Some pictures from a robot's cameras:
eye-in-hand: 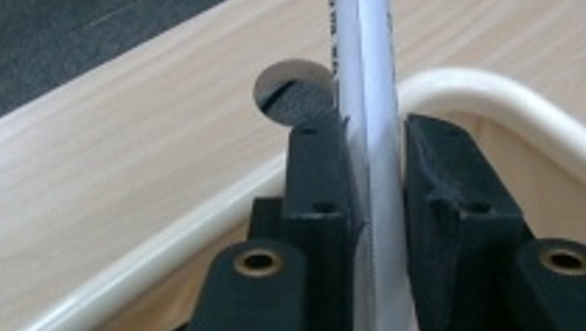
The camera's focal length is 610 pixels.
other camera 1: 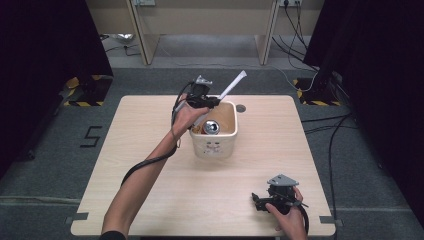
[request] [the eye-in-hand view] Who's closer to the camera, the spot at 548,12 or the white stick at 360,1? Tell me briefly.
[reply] The white stick at 360,1, by the look of it.
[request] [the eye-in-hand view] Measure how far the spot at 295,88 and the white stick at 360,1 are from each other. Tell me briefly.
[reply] About 23.3 cm, straight-line.
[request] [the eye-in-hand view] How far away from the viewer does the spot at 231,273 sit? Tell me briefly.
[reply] Roughly 7.1 cm.
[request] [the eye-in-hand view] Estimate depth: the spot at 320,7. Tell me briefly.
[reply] Somewhere near 38.1 cm.
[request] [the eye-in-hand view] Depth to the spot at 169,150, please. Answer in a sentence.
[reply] Its depth is about 31.8 cm.
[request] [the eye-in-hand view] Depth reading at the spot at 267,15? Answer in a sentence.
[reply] It's roughly 37.5 cm from the lens.
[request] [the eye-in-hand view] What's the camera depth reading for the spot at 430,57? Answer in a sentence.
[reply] It's about 35.8 cm away.
